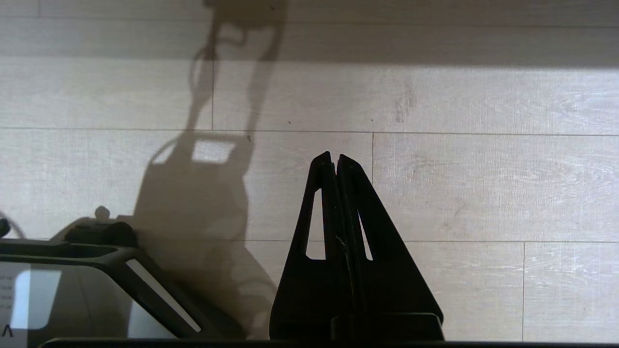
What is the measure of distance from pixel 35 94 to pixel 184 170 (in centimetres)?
29.7

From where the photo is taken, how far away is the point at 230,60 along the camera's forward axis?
558 millimetres

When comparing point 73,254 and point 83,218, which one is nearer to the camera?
point 73,254

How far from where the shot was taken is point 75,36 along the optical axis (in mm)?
552

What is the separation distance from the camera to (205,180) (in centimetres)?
56.1

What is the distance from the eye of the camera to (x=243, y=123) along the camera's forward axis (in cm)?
56.1

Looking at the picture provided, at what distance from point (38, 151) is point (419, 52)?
705 millimetres

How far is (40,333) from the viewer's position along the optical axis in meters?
0.318

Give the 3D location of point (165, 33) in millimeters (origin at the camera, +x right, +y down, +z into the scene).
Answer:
(-256, -253, 555)

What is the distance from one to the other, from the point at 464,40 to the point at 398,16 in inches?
5.10

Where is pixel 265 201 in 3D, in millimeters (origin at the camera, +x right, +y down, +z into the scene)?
(-78, 47, 564)

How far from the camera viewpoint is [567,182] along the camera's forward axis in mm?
572

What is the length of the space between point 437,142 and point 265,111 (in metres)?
0.317

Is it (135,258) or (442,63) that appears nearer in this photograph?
(135,258)

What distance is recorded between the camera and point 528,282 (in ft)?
1.882

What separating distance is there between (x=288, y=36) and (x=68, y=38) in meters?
0.391

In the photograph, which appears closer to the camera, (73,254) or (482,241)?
(73,254)

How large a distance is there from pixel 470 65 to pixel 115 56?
0.640 meters

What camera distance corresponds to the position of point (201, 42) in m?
0.557

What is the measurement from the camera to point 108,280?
31.4 cm

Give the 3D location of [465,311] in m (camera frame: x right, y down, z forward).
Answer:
(0.289, 0.252, 0.569)
